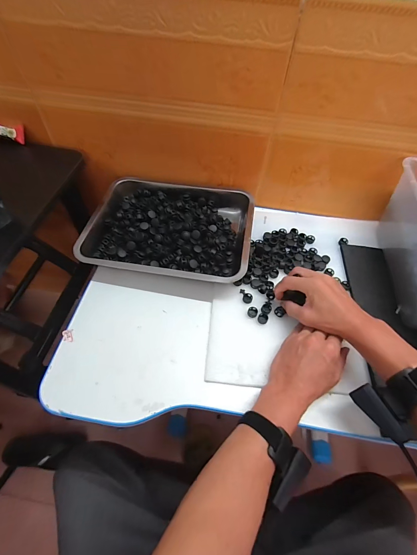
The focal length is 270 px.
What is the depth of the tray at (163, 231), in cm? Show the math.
Edges: (80, 234), (249, 255)
True size ≈ 34.3 cm
Apparent size = √((249 − 80)² + (255 − 234)²) = 170 px
Depth = focal length × true size ÷ apparent size = 270 × 34.3 ÷ 170 = 54.5 cm
